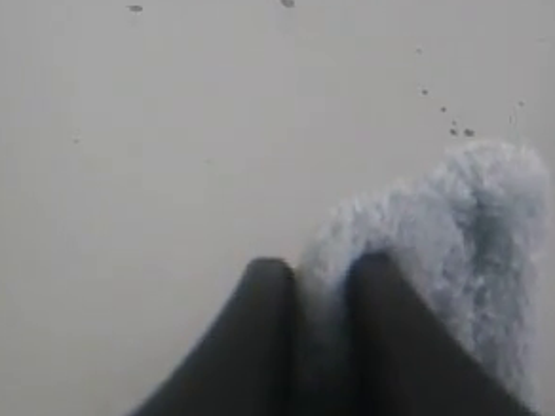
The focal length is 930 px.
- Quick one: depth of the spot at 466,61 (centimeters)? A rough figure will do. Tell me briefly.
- The spot at 466,61 has a depth from the camera of 58 centimeters.
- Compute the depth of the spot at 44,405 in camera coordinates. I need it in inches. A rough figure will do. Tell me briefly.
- The spot at 44,405 is at a depth of 28 inches.
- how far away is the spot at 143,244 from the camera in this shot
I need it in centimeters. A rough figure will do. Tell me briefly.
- The distance from the camera to the spot at 143,244 is 65 centimeters.
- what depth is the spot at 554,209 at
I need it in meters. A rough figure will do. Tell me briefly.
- The spot at 554,209 is at a depth of 0.61 meters.
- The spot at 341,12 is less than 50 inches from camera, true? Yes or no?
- Yes.
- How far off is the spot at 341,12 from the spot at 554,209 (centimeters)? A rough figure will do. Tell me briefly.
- The distance of the spot at 554,209 from the spot at 341,12 is about 19 centimeters.
